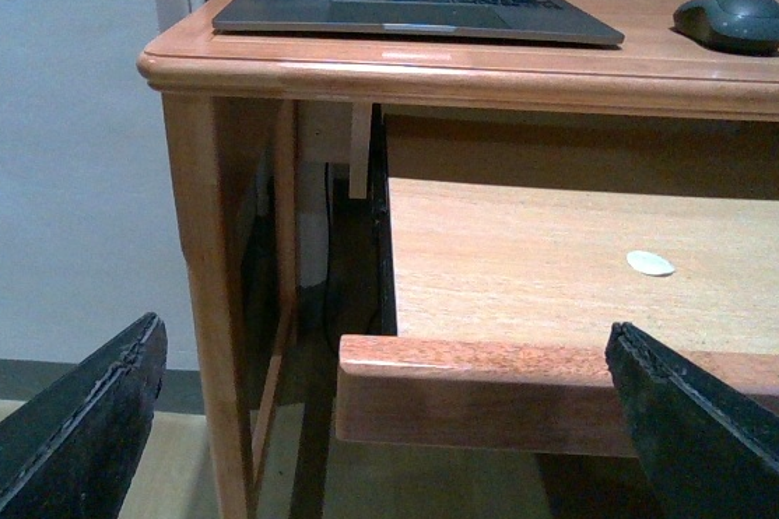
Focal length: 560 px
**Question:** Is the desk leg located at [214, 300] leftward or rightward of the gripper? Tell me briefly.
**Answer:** Should be left.

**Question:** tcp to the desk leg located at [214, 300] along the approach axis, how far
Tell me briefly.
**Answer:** Looks like 292 mm.

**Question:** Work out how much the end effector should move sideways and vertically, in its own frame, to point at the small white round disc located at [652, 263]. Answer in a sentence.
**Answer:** In the tool frame, pointing the fingers straight at the small white round disc located at [652, 263] calls for a shift of 170 mm right and 107 mm down.

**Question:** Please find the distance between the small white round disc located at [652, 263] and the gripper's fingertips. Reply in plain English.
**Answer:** About 270 mm from the small white round disc located at [652, 263].

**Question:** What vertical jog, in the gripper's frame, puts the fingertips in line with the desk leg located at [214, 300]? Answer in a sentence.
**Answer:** The up/down offset of the desk leg located at [214, 300] from the tool axis, in the tool frame, is 218 mm down.

